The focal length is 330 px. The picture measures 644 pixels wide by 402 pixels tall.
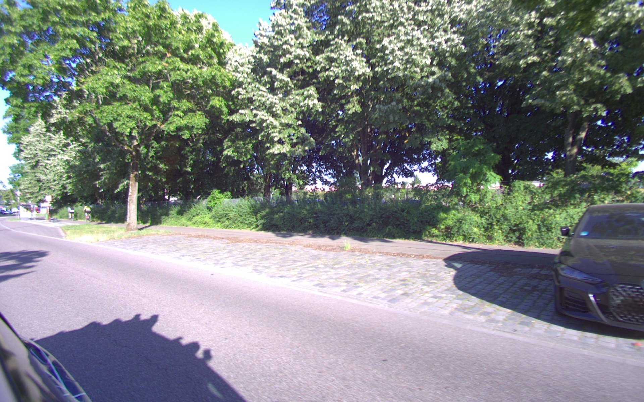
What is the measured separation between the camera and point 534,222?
1026 centimetres

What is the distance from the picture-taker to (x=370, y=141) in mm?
17842

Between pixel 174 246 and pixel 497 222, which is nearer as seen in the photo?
pixel 497 222

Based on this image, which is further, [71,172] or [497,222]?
[71,172]

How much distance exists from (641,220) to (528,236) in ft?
18.2

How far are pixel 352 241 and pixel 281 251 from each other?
121 inches

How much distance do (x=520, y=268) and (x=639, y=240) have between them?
3.43 metres

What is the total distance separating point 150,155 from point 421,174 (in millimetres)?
21519

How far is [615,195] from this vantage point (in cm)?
1002

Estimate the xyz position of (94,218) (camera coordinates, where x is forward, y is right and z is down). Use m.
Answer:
(36.74, -24.48, 1.99)

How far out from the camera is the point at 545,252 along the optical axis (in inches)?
357

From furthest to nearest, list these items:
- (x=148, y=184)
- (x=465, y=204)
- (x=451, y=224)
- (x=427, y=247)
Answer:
(x=148, y=184) → (x=465, y=204) → (x=451, y=224) → (x=427, y=247)

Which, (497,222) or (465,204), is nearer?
(497,222)

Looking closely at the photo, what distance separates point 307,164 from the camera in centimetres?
3430

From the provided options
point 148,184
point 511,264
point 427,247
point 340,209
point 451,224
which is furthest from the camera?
point 148,184

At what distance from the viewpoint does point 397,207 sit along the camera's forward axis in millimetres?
13169

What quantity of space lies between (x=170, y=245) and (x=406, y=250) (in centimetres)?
1028

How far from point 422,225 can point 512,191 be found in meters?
3.29

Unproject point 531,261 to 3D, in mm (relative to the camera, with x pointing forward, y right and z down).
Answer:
(8137, 5215, 1463)

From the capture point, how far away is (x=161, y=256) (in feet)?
38.7

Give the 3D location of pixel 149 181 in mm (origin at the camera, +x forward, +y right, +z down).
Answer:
(24498, -12263, -1342)

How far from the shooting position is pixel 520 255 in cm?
889

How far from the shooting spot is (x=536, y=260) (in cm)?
826
